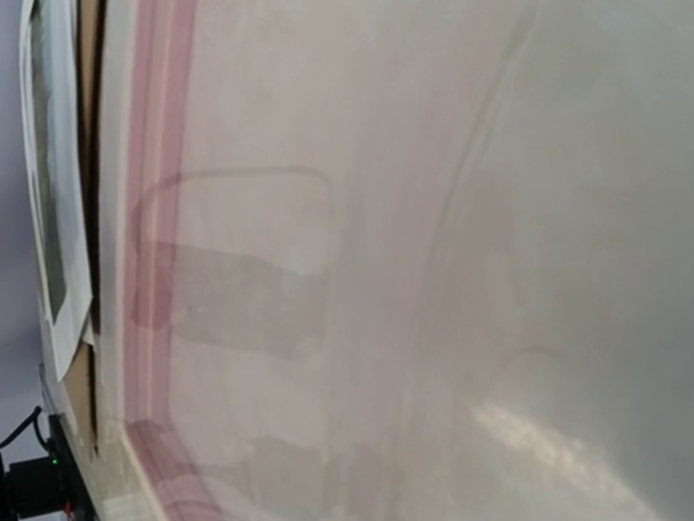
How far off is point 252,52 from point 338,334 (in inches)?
3.54

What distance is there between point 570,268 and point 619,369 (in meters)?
0.018

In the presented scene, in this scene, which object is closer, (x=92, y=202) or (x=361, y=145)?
(x=361, y=145)

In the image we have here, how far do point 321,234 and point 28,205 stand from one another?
72.0 centimetres

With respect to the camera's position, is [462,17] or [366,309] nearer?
[462,17]

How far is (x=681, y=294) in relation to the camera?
3.29 inches

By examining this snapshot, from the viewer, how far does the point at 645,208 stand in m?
0.087

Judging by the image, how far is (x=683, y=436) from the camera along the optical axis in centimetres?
8.5

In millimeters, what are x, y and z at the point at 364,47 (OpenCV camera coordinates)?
(4, -49, 139)

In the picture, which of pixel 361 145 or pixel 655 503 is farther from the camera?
pixel 361 145

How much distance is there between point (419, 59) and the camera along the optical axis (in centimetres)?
12.4

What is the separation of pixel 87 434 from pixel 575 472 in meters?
0.471

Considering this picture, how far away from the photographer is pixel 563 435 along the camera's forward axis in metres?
0.104

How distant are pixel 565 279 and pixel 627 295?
1.2cm

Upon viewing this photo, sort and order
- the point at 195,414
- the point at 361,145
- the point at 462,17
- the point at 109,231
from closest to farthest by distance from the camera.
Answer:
the point at 462,17, the point at 361,145, the point at 195,414, the point at 109,231

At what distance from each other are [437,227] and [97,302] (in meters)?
0.317

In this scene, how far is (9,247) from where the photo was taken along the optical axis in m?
0.751

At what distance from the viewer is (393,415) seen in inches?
5.68

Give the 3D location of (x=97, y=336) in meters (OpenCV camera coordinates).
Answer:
(-0.169, 0.052, 0.406)

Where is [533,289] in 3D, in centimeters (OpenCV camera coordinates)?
(3.2, 0.5, 10.7)

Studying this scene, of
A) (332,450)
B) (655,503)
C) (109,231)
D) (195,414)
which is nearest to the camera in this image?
(655,503)

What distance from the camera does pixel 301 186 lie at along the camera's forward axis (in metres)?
0.168

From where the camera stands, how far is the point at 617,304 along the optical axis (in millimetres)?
93
